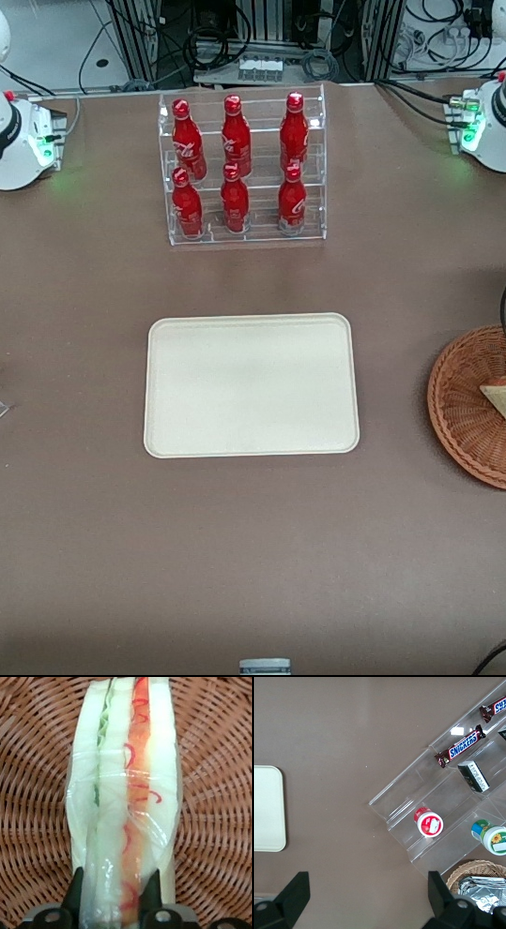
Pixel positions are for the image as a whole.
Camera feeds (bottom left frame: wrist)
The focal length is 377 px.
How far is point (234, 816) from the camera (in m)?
0.252
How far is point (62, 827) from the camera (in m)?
0.255
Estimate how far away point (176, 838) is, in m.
0.258
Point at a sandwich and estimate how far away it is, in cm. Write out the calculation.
Pixel: (124, 791)
Endpoints: (71, 836), (177, 827)
Apparent size = sqrt((177 - 71)^2 + (836 - 827)^2) = 106 px
Real size: about 4.4 cm
Depth = focal length * real size / apparent size = 377 * 4.4 / 106 = 15.6 cm
